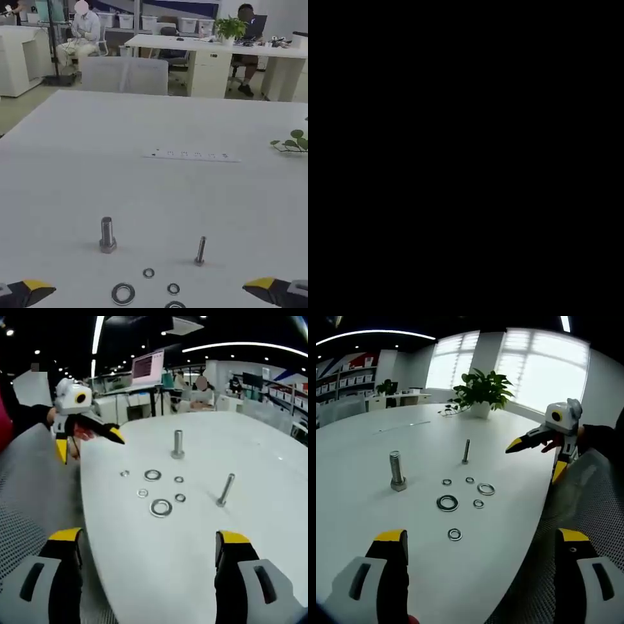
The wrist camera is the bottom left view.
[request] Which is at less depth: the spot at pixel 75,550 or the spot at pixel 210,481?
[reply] the spot at pixel 75,550
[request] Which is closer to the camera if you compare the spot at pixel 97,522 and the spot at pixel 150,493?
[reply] the spot at pixel 97,522
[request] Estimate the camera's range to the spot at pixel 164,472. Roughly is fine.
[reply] approx. 11 inches
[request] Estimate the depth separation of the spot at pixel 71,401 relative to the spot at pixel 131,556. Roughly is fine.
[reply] approx. 2 inches
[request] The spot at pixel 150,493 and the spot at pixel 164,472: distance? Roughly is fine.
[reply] approx. 3 inches
